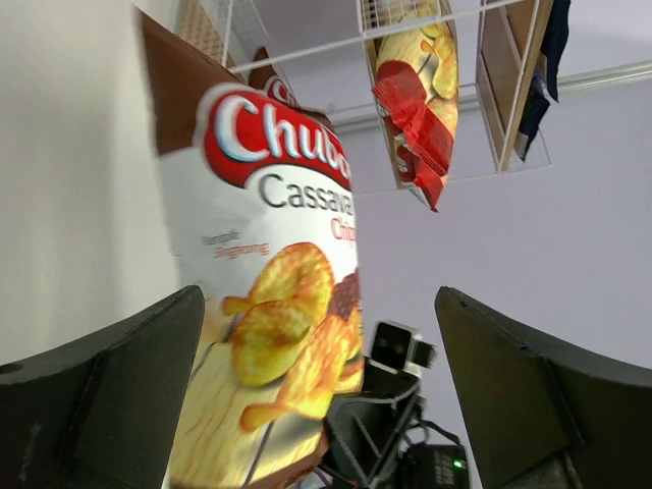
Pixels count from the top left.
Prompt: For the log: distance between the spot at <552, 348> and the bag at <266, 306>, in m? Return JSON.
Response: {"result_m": 0.139}

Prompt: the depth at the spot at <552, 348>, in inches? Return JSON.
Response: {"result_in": 3.5}

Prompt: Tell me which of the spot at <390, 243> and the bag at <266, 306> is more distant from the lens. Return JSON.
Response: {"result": "spot at <390, 243>"}

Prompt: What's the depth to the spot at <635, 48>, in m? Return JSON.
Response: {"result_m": 0.750}

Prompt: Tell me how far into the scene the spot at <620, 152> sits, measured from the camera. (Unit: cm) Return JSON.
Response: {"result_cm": 81.4}

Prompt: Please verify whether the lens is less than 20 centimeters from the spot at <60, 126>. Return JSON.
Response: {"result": false}

